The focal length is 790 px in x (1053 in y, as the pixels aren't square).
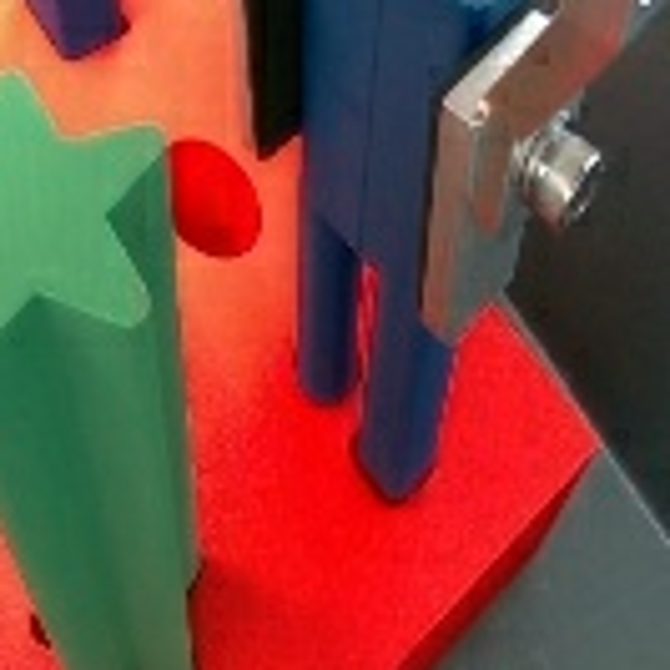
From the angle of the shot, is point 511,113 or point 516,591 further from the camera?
point 516,591

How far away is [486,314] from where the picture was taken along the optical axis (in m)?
0.216

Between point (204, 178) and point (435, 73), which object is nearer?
point (435, 73)

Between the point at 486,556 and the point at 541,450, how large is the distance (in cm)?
2.8

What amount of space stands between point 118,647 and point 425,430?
75 mm

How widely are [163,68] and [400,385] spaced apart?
0.397ft

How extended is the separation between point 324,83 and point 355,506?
0.078m

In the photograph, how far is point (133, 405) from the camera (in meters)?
0.095

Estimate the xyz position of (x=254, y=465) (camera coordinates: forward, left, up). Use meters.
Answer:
(0.190, 0.019, -0.024)

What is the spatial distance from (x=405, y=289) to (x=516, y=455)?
63 millimetres

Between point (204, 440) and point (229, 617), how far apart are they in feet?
0.111

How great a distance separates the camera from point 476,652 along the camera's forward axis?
0.226 meters

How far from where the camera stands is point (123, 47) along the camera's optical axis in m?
0.246

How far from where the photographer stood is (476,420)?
7.97 inches

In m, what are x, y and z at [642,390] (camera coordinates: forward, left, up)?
(0.247, -0.097, -0.013)

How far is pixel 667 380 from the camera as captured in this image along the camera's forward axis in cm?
24.0

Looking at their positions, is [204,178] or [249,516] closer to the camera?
[249,516]

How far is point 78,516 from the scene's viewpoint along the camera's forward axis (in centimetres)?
11.3

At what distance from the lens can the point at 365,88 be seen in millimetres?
139

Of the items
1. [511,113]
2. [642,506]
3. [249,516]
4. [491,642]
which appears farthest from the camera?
[642,506]

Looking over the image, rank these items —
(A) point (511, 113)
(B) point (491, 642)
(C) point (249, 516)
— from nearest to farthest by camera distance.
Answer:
1. (A) point (511, 113)
2. (C) point (249, 516)
3. (B) point (491, 642)

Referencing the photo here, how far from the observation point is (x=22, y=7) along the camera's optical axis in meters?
0.248

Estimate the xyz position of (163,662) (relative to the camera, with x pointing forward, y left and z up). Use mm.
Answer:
(155, 34, -49)
